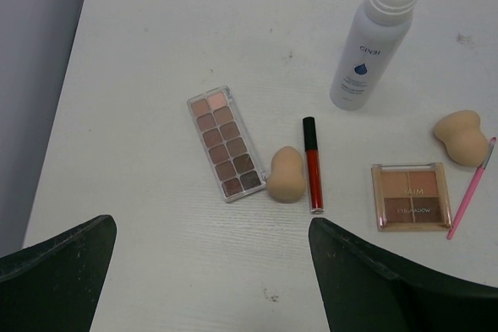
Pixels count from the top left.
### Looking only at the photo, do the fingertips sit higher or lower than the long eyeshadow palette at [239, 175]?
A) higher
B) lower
B)

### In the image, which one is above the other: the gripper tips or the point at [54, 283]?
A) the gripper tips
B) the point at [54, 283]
A)

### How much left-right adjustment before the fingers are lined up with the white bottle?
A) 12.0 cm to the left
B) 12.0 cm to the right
B)

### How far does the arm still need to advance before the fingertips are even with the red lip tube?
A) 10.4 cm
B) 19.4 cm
B)

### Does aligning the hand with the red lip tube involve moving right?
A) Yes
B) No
A)

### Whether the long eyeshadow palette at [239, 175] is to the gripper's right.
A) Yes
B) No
A)

